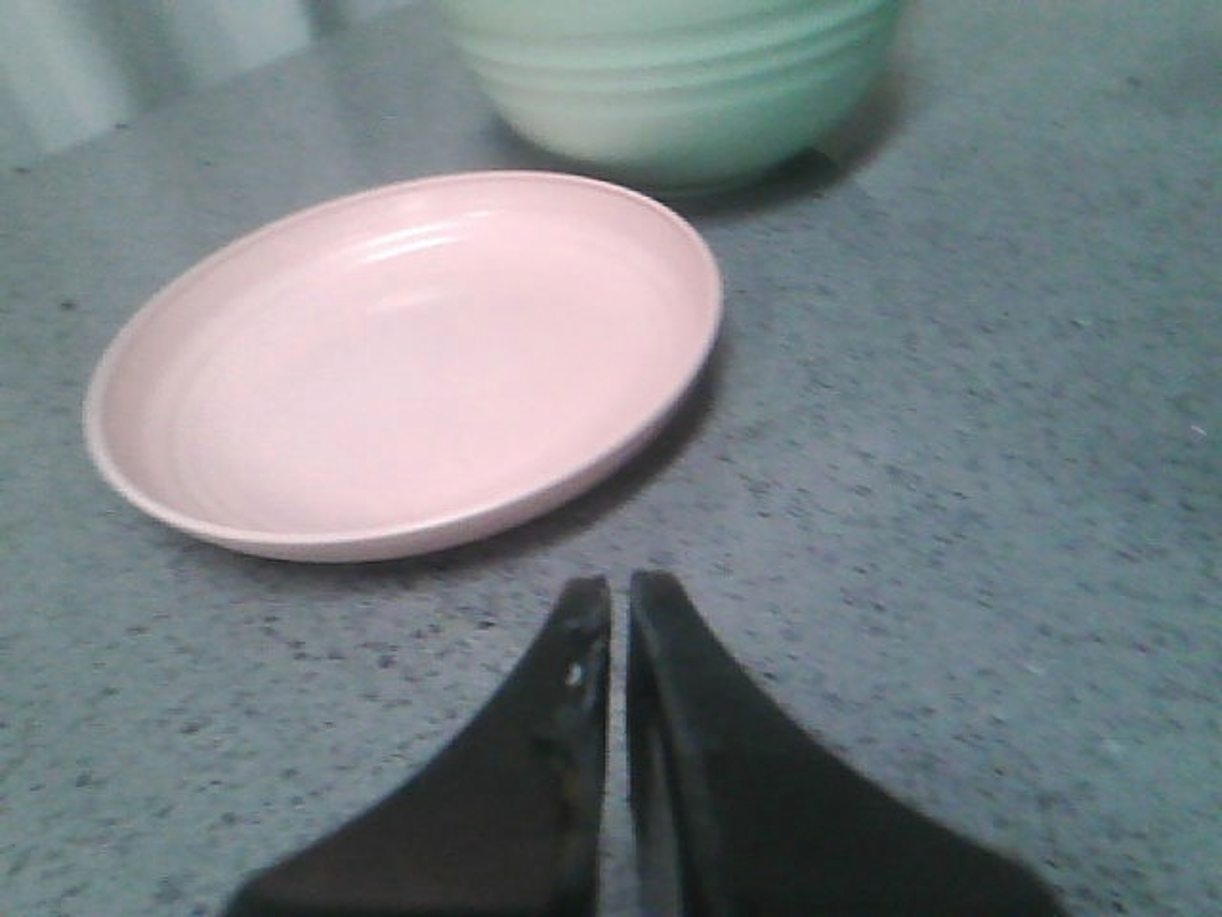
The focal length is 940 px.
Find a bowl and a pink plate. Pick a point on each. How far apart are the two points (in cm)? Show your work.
Bowl: at (673, 96), depth: about 31.8 cm
Pink plate: at (413, 363), depth: about 32.4 cm
Offset in the image plane: about 12.6 cm
Depth offset = 32.4 - 31.8 = 0.6 cm
Distance = sqrt(offset in the image plane^2 + depth offset^2) = sqrt(12.6^2 + 0.6^2) = 12.6 cm
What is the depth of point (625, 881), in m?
0.166
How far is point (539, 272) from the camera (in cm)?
35.7
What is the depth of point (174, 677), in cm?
23.4
